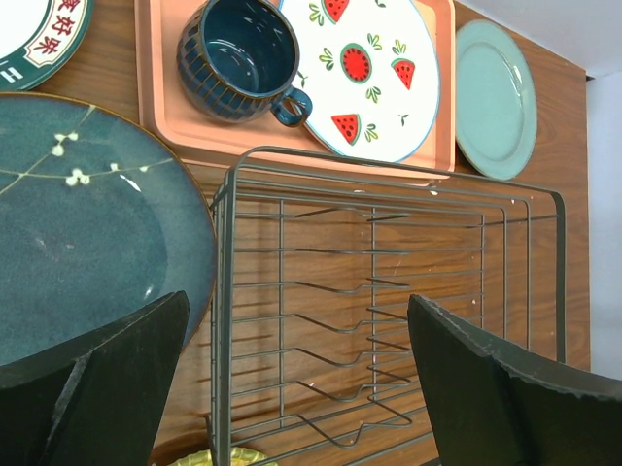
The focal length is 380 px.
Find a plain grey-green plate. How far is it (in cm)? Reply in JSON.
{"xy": [496, 106], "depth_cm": 54.4}
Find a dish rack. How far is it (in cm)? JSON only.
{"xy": [325, 252], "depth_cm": 39.0}
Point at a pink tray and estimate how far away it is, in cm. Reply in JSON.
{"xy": [210, 143], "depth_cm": 29.1}
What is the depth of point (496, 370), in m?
0.077
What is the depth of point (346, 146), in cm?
37.1
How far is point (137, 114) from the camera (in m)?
0.295
